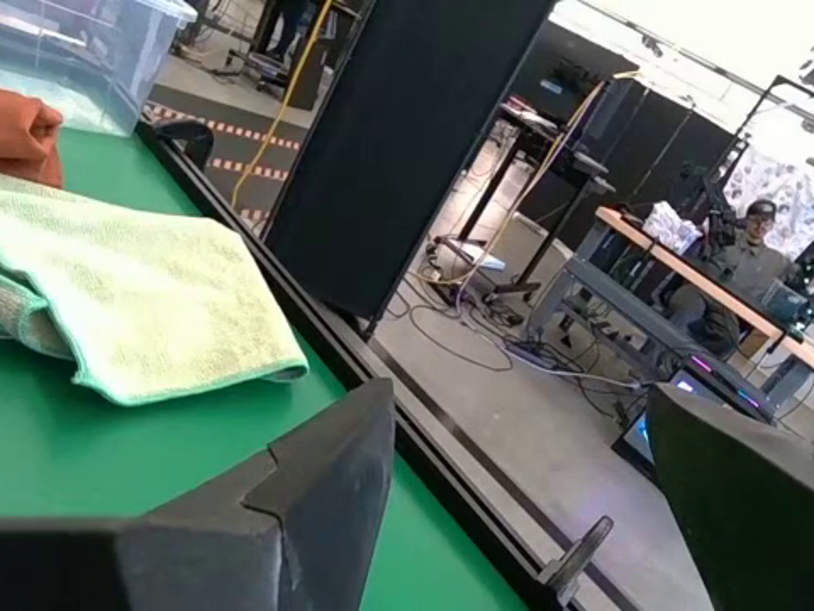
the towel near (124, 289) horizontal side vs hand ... left
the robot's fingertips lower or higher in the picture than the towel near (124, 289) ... lower
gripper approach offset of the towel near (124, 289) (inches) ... 9.3
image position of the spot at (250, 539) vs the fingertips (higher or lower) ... lower
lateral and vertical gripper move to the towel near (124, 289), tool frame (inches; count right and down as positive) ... [-9.4, 2.2]
